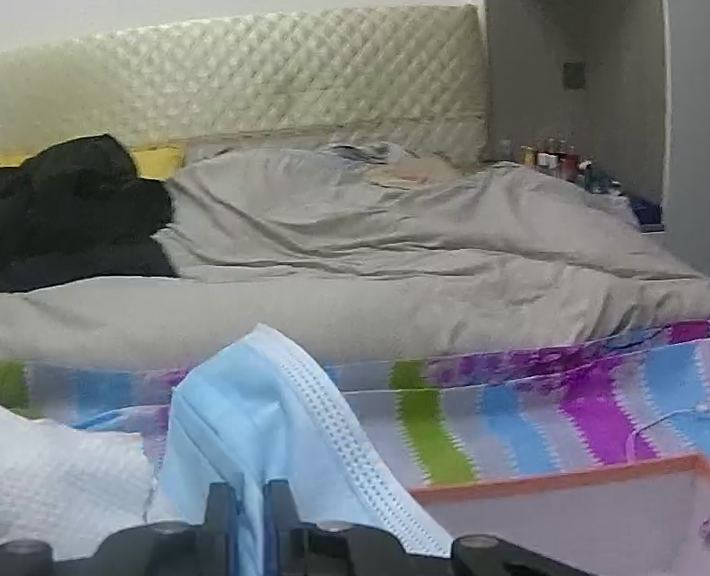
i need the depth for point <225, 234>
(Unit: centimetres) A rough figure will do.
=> 116 cm or so.
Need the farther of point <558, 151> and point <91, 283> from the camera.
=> Point <558, 151> is the farther one.
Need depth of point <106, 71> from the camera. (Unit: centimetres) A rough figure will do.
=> Close to 189 cm.
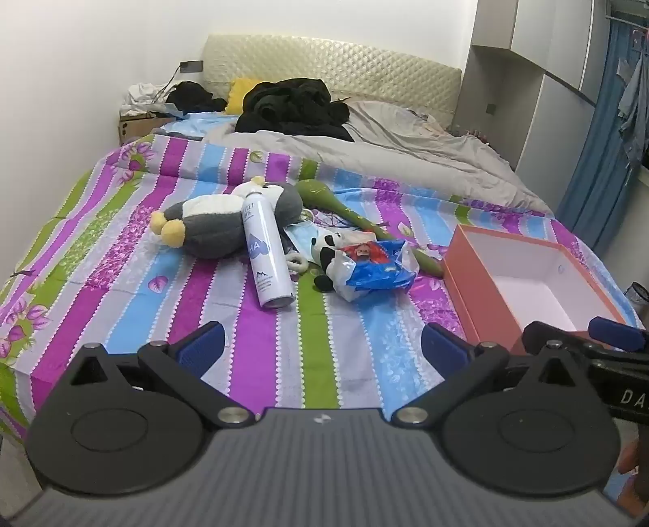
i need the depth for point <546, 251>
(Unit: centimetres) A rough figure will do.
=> 62 cm or so.
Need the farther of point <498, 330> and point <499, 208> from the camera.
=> Point <499, 208> is the farther one.
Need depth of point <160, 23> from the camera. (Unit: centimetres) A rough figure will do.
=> Close to 149 cm.
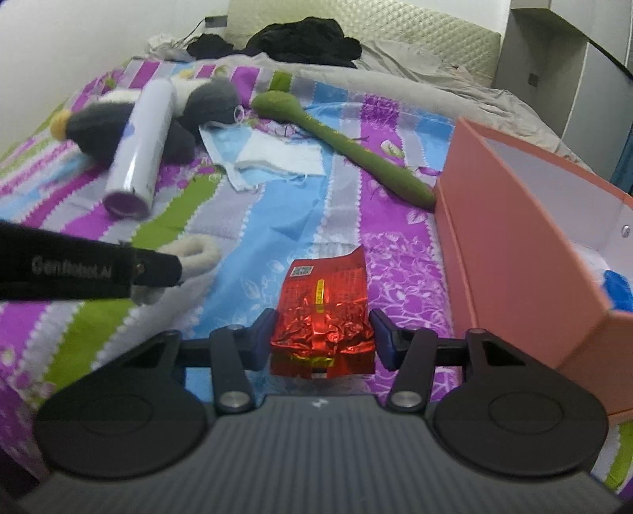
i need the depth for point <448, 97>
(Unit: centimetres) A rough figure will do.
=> 62 cm or so.
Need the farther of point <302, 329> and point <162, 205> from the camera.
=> Point <162, 205> is the farther one.
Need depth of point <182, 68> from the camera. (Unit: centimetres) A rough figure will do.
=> Close to 64 cm.
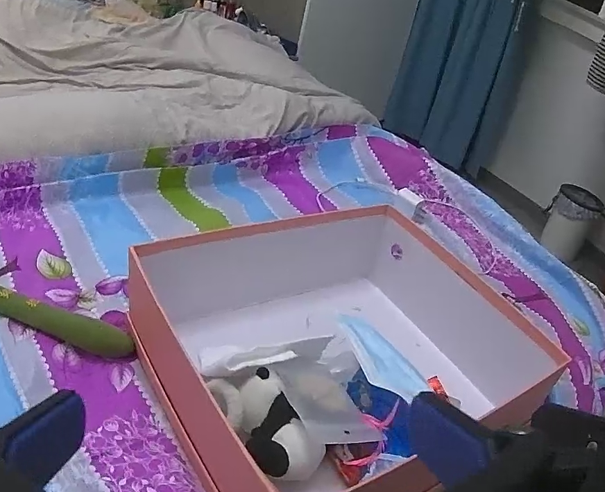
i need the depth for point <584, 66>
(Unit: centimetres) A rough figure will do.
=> 203 cm or so.
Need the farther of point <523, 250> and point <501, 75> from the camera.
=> Point <501, 75> is the farther one.
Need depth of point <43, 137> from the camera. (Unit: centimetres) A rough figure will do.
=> Close to 72 cm.
